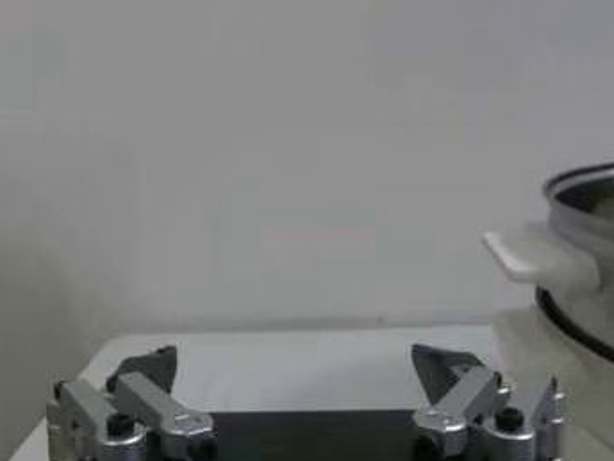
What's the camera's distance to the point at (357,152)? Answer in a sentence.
The z-distance from the camera to the point at (357,152) is 27.1 inches.
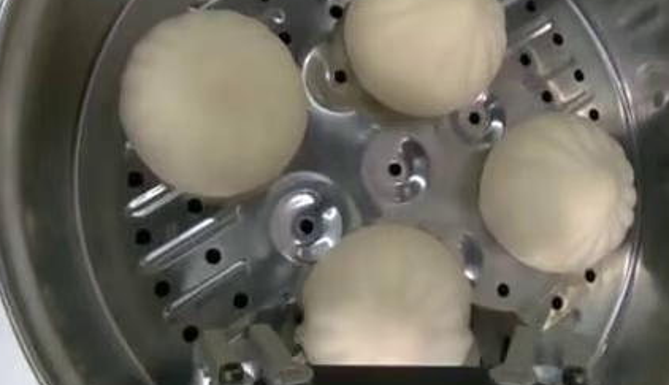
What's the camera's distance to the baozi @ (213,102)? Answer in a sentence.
The z-distance from the camera to the baozi @ (213,102) is 7.5 inches.
